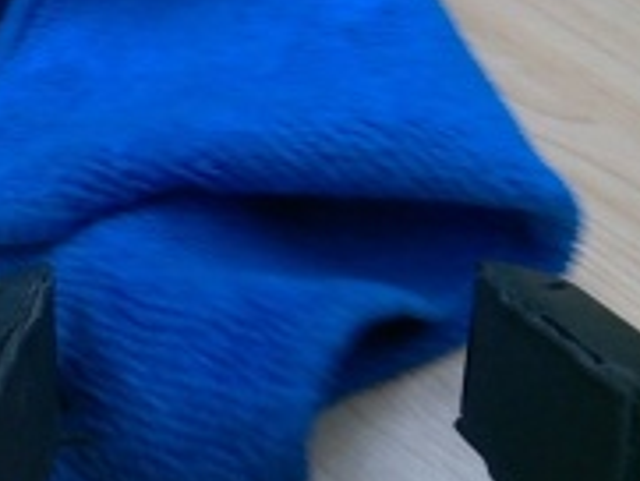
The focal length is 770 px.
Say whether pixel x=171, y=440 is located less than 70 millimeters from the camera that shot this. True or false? false
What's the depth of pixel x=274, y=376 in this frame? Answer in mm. 95 millimeters
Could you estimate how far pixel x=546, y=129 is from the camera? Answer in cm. 19.7 centimeters
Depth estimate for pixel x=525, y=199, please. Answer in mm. 116 millimeters
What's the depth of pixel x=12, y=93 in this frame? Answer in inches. 5.5 inches
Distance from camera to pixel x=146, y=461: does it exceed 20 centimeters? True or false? false
